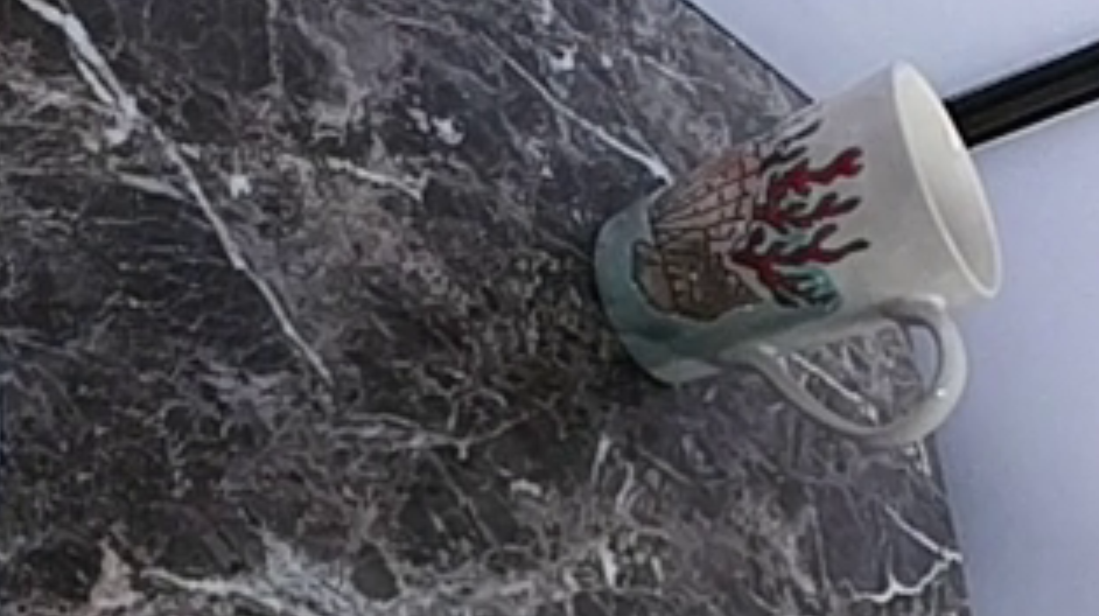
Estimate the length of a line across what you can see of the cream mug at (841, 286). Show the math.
Physical size ≈ 14.8 cm
Edge pixels: (662, 384), (987, 207)
Size in pixels = √((987 − 662)² + (384 − 207)²) = 370 px
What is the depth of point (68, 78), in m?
0.28
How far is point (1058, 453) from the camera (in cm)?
78.6
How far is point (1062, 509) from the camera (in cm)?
77.9
